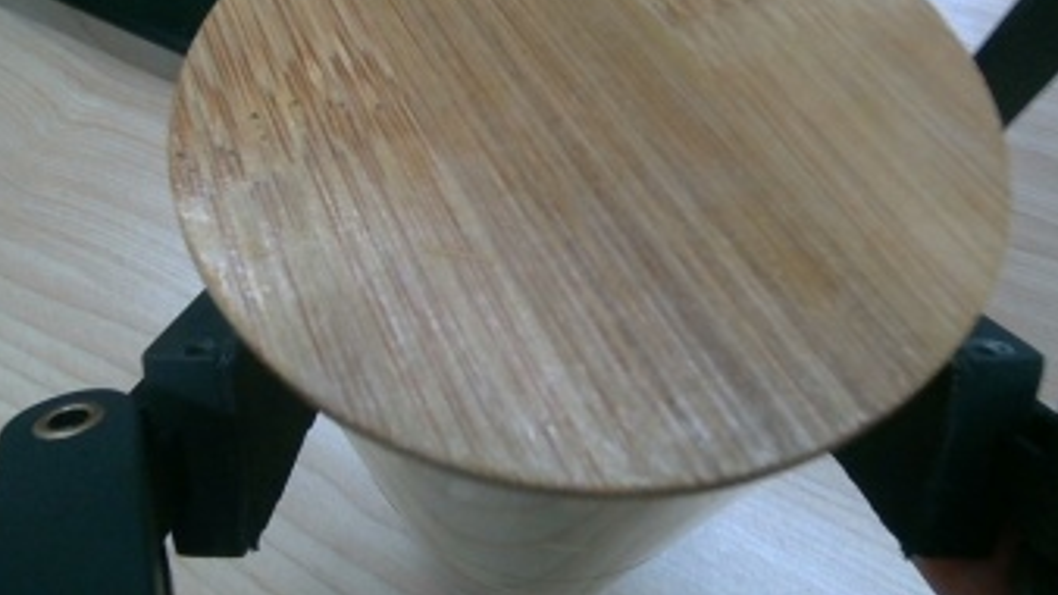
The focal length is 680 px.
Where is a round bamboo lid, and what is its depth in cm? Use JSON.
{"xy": [586, 145], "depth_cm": 6.4}
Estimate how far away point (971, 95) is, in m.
0.07
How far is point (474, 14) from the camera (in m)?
0.07
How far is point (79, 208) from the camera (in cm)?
23.6
